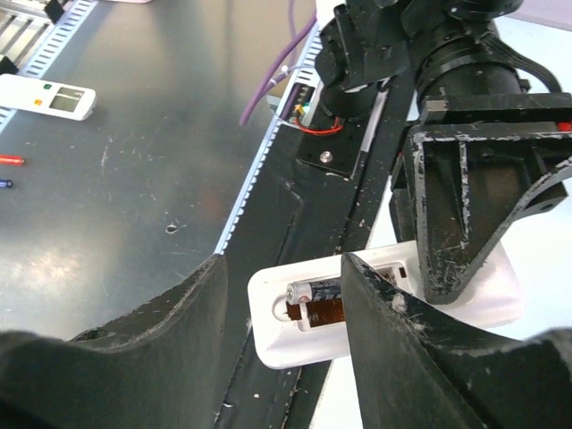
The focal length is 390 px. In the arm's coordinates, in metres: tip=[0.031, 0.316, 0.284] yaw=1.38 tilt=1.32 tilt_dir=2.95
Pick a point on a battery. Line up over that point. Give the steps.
Battery: at (305, 292)
Spot straight below the gripper: (285, 286)
Error right in the picture ≈ 0.010 m
Error up in the picture ≈ -0.004 m
Picture right, in the arm's axes = (cos(yaw), sin(yaw)) = (cos(1.38), sin(1.38)) = (0.190, 0.982)
Picture up, in the arm's axes = (-sin(yaw), cos(yaw)) = (-0.982, 0.190)
Move = error right · picture right + error up · picture up = 0.010 · (0.190, 0.982) + (-0.004) · (-0.982, 0.190) = (0.006, 0.009) m
Target = tip + move = (0.031, 0.316) + (0.006, 0.009) = (0.037, 0.325) m
Length of the move = √(0.006² + 0.009²) = 0.011 m
Already lined up (within 0.02 m)? 0.011 < 0.02, so yes
